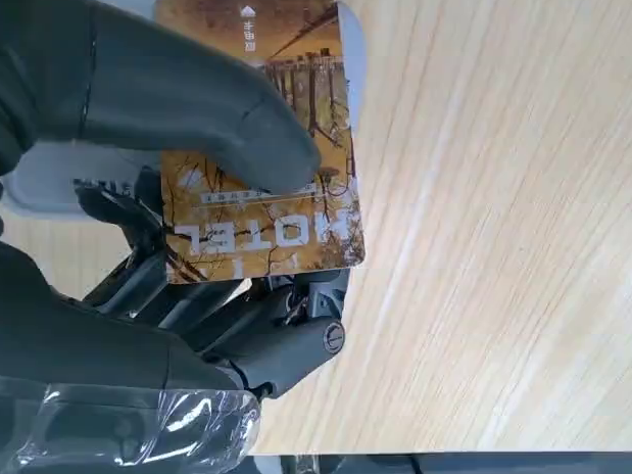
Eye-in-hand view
**Question:** Camera distance of the point at 597,211?
**Answer:** 23.5 cm.

**Question:** Find the distance between the wood-grain table at 536,226 and the camera.
**Answer:** 23.2 cm.

**Question:** quick q: the point at 389,233 under 15 cm from the cam? Reply YES or NO.
**Answer:** NO.

**Question:** how much farther is the point at 425,286 compared to the point at 229,16
**Answer:** 11.1 cm.

**Question:** So how much further back is the point at 490,45 than the point at 43,188, then?
**Answer:** 3.1 cm.

**Question:** Estimate depth: the point at 442,107.
**Answer:** 19.2 cm.

